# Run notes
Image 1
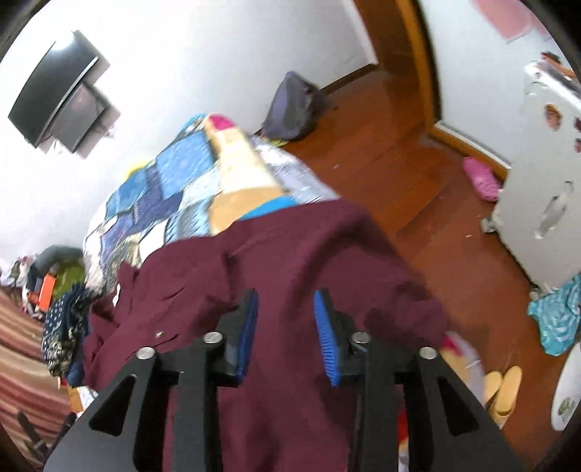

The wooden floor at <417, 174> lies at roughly 82 cm from the camera.
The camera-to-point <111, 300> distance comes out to 38 cm.
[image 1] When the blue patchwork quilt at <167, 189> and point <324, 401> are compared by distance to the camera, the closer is point <324, 401>.
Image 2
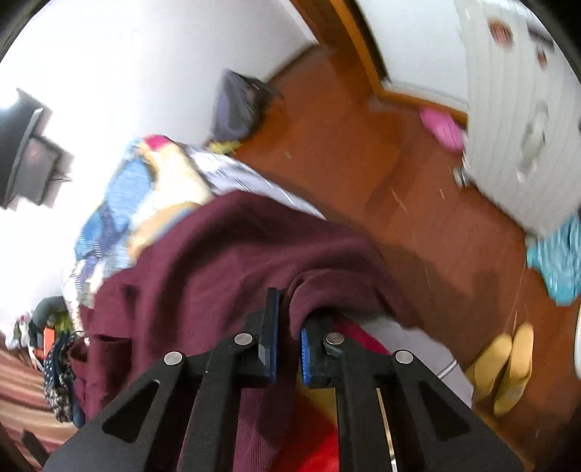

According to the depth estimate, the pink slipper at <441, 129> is 59 cm from the camera.
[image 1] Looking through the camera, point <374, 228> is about 26 cm away.
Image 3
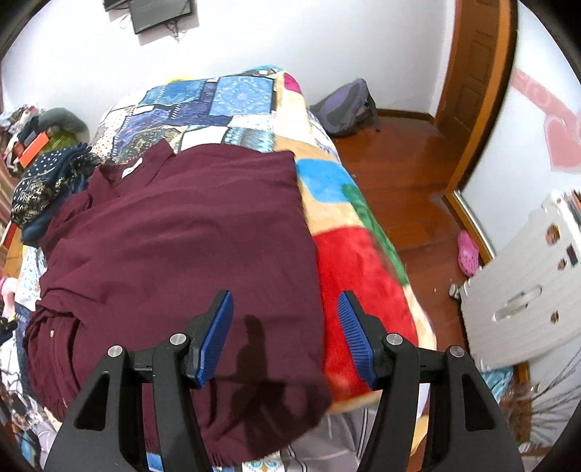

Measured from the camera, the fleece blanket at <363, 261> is 21 cm away.
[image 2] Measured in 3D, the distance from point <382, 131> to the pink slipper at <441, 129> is 26 cm.
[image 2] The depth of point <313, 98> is 110 cm.
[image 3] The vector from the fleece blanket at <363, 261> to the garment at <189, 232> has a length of 17 cm.
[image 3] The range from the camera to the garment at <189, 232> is 19 cm.
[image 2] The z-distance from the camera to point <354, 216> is 74 cm.
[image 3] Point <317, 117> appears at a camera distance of 132 cm.
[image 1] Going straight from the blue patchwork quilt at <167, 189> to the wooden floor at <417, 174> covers 98 cm.
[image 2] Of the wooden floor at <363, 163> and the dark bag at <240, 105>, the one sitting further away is the dark bag.
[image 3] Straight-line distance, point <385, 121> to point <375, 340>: 195 cm.
